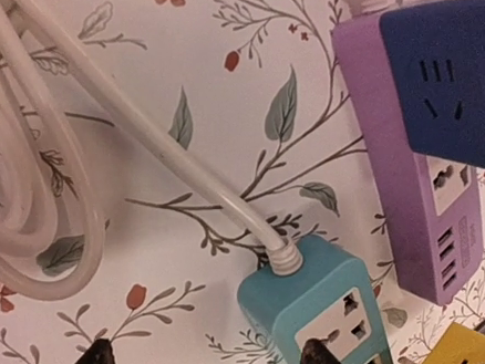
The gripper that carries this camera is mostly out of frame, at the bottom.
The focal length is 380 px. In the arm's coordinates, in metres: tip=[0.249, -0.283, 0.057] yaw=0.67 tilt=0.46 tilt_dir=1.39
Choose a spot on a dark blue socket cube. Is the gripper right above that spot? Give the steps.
Dark blue socket cube: pixel (477, 55)
Spot straight below the gripper: (158, 279)
Offset right in the picture: about 0.079 m
Offset up in the picture: about 0.085 m
Picture right, in the arm's axes = (cos(yaw), sin(yaw)) = (cos(0.67), sin(0.67)) = (0.784, 0.621)
Picture up, in the arm's axes = (-sin(yaw), cos(yaw)) = (-0.621, 0.784)
Move = offset right * picture right + offset up * picture up = 0.079 * (0.784, 0.621) + 0.085 * (-0.621, 0.784) = (0.009, 0.116) m
Target = tip + move = (0.249, -0.283) + (0.009, 0.116) = (0.258, -0.167) m
Length of the move = sqrt(0.009^2 + 0.116^2) = 0.116 m
Lined up (within 0.02 m)? 0.116 >= 0.02, so no
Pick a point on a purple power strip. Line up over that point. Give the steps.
Purple power strip: pixel (437, 248)
Spot straight below the gripper: (158, 279)
Offset right in the picture: about 0.129 m
Offset up in the picture: about 0.004 m
Picture right, in the arm's axes = (cos(yaw), sin(yaw)) = (cos(0.67), sin(0.67)) = (0.784, 0.621)
Picture up, in the arm's axes = (-sin(yaw), cos(yaw)) = (-0.621, 0.784)
Move = offset right * picture right + offset up * picture up = 0.129 * (0.784, 0.621) + 0.004 * (-0.621, 0.784) = (0.099, 0.083) m
Target = tip + move = (0.249, -0.283) + (0.099, 0.083) = (0.348, -0.200) m
Length of the move = sqrt(0.099^2 + 0.083^2) = 0.129 m
Lined up before the move (within 0.02 m)? 0.129 >= 0.02, so no
